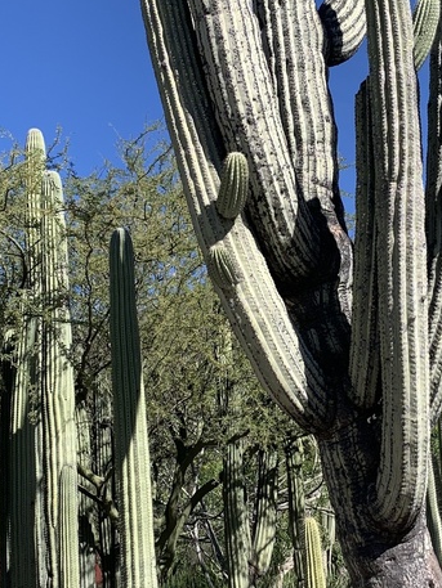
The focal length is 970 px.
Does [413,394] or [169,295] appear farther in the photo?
[169,295]

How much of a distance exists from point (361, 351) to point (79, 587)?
382 cm

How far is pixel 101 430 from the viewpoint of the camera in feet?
35.3

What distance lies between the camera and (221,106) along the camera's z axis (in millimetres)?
5055

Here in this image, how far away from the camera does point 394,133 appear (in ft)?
14.5

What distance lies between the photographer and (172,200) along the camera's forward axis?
10.1 meters

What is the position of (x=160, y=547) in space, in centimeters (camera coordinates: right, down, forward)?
(-61, 257, 980)

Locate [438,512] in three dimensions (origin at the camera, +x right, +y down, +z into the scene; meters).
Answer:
(1.65, 1.66, 7.20)

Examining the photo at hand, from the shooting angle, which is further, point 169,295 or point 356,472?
point 169,295

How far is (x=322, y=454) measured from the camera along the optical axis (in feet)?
16.5

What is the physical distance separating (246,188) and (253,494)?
7.16m

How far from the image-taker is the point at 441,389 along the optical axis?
481 centimetres

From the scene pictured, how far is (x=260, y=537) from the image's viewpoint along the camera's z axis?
36.2ft

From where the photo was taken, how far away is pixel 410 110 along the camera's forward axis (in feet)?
14.6

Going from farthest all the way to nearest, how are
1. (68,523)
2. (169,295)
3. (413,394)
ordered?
1. (169,295)
2. (68,523)
3. (413,394)

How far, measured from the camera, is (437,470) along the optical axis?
7295mm

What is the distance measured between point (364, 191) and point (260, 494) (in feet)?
23.3

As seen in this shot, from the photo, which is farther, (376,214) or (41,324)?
(41,324)

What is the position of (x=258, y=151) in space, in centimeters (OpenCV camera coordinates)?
(19, -73, 496)

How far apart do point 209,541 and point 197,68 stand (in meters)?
9.11

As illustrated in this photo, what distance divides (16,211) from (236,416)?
294 cm

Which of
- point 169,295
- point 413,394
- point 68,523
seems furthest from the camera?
point 169,295

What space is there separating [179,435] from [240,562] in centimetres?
166
